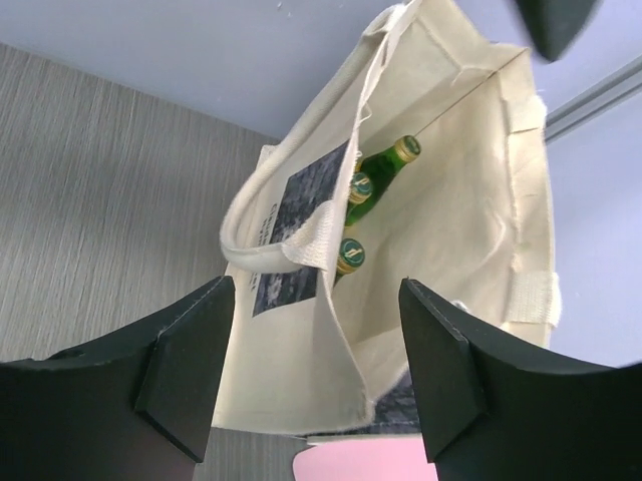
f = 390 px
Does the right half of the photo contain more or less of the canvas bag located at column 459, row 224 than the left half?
More.
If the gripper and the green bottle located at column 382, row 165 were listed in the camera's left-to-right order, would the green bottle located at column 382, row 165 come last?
Yes.
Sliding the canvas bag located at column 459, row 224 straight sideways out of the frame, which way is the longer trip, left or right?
Left.
